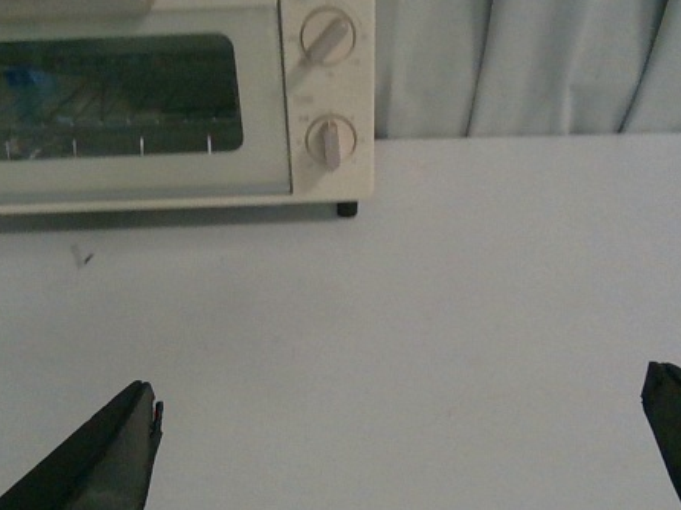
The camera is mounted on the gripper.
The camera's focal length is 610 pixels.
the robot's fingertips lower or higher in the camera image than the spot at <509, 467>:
Higher.
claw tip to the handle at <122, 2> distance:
42cm.
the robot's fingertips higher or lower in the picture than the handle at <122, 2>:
Lower.
